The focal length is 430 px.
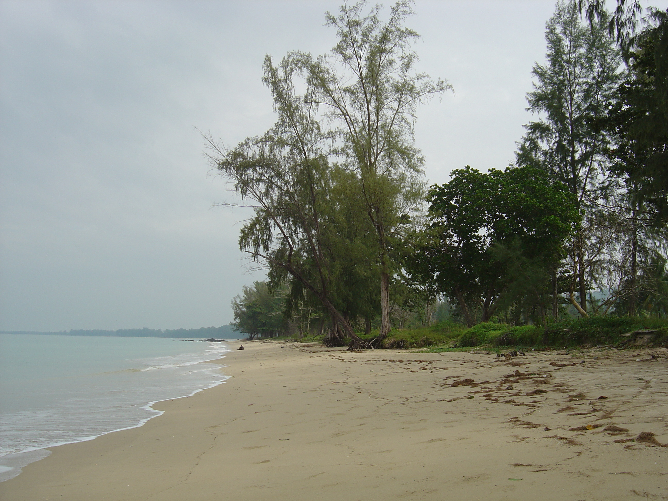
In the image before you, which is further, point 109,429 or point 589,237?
point 589,237

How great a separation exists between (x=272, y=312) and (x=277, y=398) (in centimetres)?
6229

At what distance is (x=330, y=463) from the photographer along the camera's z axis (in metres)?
2.94

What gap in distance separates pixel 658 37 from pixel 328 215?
52.4 ft

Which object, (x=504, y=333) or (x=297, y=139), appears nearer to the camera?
(x=504, y=333)

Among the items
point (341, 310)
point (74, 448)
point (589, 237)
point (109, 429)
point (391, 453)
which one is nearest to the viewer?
point (391, 453)

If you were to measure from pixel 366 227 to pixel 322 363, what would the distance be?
30.2 feet

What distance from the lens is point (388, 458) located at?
9.44 feet

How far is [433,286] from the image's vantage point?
23.6m

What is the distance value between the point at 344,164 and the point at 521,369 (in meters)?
15.7

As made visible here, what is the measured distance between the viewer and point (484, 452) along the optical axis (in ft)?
8.89

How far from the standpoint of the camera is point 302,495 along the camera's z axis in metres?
2.37

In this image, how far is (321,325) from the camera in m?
44.7

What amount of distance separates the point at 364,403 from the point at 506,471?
3.13 metres

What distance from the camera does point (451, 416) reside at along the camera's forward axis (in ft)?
13.1

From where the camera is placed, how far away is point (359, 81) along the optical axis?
67.2 ft

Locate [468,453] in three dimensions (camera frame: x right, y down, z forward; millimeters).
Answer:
(853, 1284, 2729)

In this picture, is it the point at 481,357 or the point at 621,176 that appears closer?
the point at 481,357

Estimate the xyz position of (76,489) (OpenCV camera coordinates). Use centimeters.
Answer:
(-183, 170, 308)

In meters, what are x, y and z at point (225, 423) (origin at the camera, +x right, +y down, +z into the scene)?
(-1.29, 2.05, 5.12)

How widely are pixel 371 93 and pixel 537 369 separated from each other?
1672 centimetres

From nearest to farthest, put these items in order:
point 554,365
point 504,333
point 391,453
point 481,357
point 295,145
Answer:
1. point 391,453
2. point 554,365
3. point 481,357
4. point 504,333
5. point 295,145

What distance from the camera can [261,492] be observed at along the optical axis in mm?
2498
